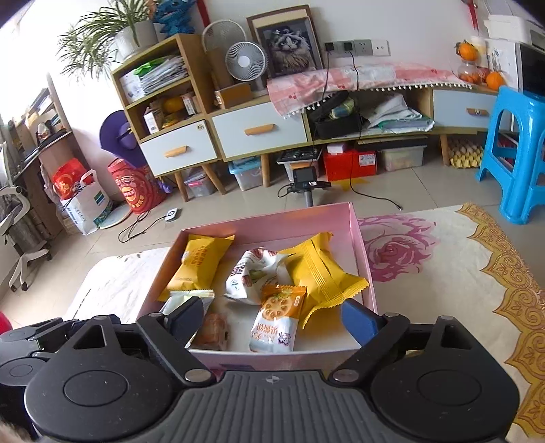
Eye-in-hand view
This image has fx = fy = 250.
The nearer to the camera, of the stand at (307, 181) and the floral tablecloth at (443, 290), is the floral tablecloth.
The segment joining the pink cardboard box at (361, 245) and the orange cracker packet at (278, 317) has a length of 110 millimeters.
Of the pink cardboard box at (361, 245) and the spot at pixel (103, 140), the one in front from the camera's view is the pink cardboard box at (361, 245).
The straight-line distance between the floral tablecloth at (443, 290) and the white packet at (254, 274) is 208 millimeters.
Comparing the orange cracker packet at (278, 317) with the spot at pixel (441, 145), the object at greater depth is the spot at pixel (441, 145).
In this image, the depth of the white packet at (254, 274) is roughly 252 millimeters.
The distance of the spot at pixel (90, 170) from the stand at (307, 181) is about 1335 millimeters.
The distance between the camera and the spot at pixel (90, 170) comes out to 1239 millimeters.
